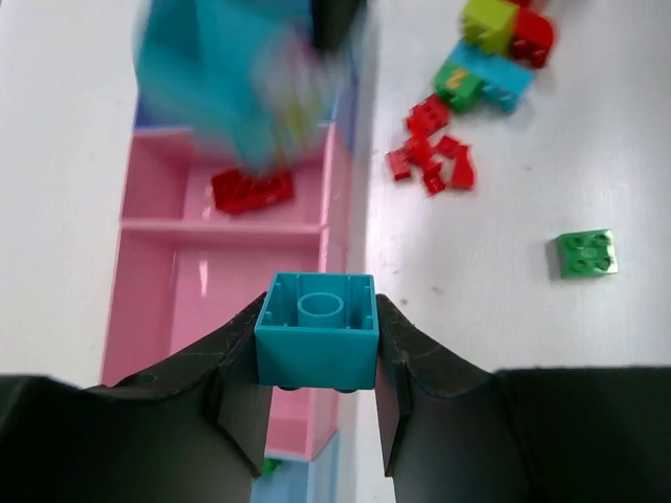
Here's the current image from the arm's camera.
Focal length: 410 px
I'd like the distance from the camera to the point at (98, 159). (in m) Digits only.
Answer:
0.415
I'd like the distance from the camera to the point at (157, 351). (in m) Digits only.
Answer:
0.358
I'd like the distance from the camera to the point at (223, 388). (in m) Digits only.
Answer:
0.081
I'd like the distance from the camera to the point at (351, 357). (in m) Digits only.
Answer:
0.110
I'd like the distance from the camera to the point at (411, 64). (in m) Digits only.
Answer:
0.355
